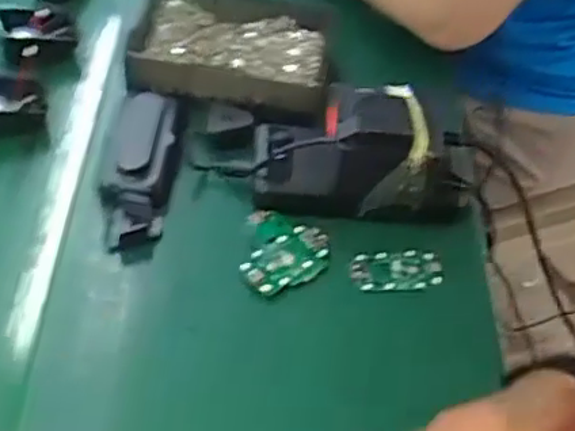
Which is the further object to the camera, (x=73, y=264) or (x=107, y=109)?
(x=107, y=109)

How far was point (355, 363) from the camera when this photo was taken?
1.631 ft

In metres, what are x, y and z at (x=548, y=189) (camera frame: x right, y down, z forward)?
(0.331, -0.034, 0.951)

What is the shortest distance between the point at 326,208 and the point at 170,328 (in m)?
0.14

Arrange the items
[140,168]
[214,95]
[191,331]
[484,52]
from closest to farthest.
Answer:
1. [191,331]
2. [140,168]
3. [214,95]
4. [484,52]

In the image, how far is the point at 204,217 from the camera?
0.54 metres

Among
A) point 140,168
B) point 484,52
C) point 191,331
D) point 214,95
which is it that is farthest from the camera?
point 484,52

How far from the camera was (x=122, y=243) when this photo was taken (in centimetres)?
51.4

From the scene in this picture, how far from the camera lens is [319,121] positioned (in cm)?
60.9

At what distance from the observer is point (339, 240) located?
540 millimetres

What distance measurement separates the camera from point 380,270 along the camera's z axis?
20.87 inches

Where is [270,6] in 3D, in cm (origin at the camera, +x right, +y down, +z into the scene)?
(-1.5, -18.3, 66.0)

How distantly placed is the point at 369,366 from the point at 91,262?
0.20 m

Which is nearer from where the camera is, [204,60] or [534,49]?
[204,60]

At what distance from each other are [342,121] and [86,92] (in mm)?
250

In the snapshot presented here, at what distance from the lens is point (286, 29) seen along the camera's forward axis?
26.18 inches

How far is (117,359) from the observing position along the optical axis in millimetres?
482

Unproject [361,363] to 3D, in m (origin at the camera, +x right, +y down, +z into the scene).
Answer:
(0.049, 0.098, 0.497)

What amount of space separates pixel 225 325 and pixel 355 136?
153 mm

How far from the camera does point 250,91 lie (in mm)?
605

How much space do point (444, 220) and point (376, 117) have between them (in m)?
0.10

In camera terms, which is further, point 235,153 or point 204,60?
point 204,60

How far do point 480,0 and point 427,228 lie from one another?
0.753ft
